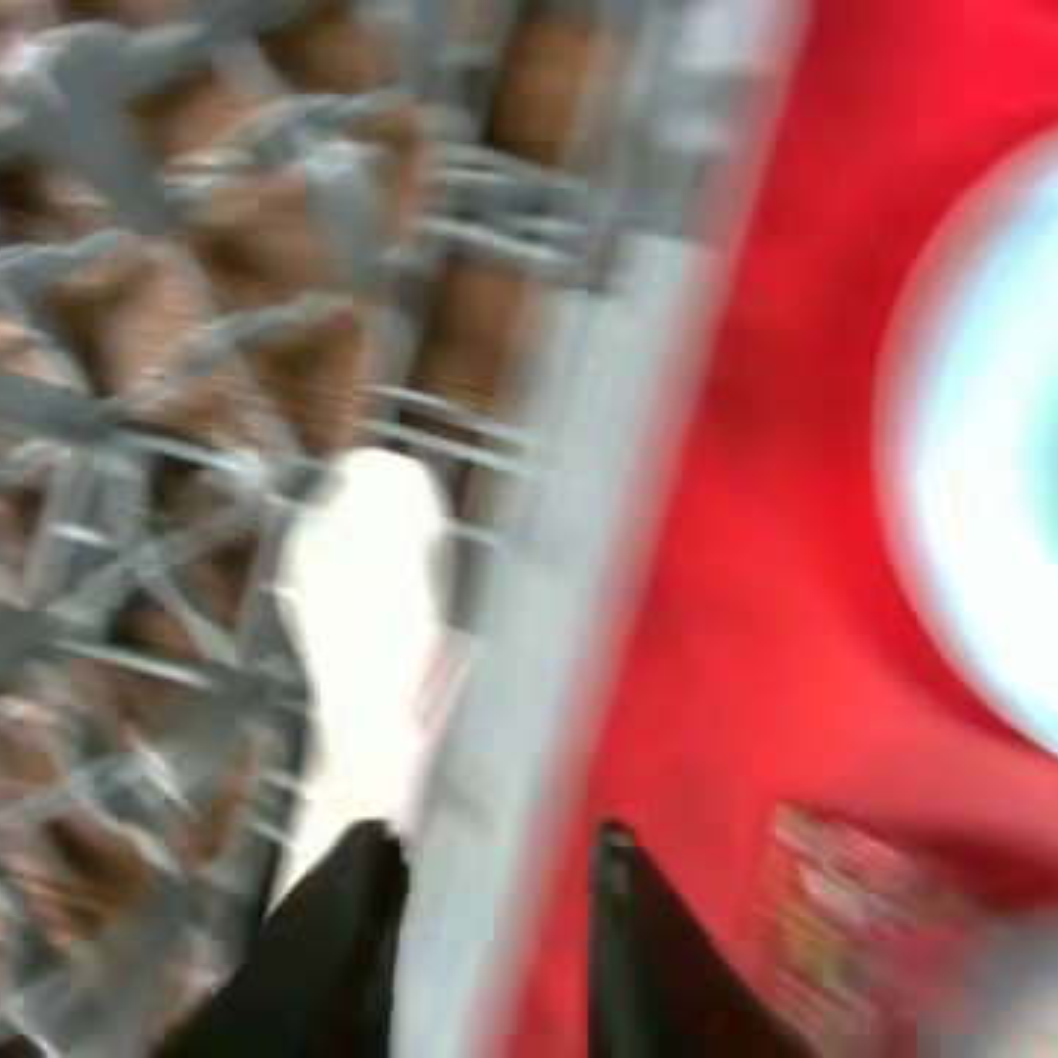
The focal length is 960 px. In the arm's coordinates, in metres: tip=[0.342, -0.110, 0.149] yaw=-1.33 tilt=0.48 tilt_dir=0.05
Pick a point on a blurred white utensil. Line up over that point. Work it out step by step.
Blurred white utensil: pixel (362, 621)
Going straight down, the gripper lands at: (434, 690)
Offset right in the image ≈ -0.016 m
Offset up in the image ≈ 0.015 m
Image right, in the arm's axes = (cos(yaw), sin(yaw)) = (cos(-1.33), sin(-1.33)) = (0.238, -0.971)
Image up, in the arm's axes = (-sin(yaw), cos(yaw)) = (0.971, 0.238)
Move = offset right * image right + offset up * image up = -0.016 * (0.238, -0.971) + 0.015 * (0.971, 0.238) = (0.011, 0.019) m
Goal = tip + move = (0.342, -0.110) + (0.011, 0.019) = (0.353, -0.091) m
Length of the move = sqrt(0.011^2 + 0.019^2) = 0.022 m
Lined up already (within 0.02 m)? 0.022 >= 0.02, so no
